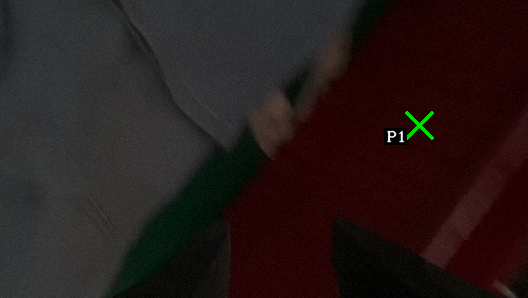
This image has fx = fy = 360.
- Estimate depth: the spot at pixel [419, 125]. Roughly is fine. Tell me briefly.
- Close to 0.34 m.
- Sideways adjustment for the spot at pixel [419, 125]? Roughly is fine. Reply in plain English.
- Roughly 0.16 m to the right for the spot at pixel [419, 125].
